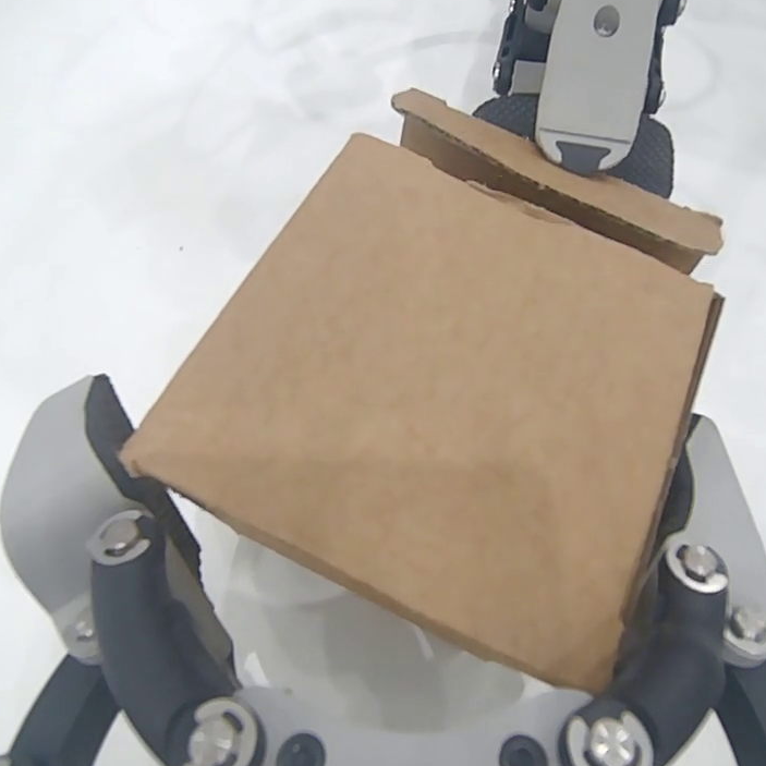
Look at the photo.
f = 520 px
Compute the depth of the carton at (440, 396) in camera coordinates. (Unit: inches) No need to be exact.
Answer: 4 in
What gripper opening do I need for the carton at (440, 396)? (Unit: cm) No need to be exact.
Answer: 9 cm
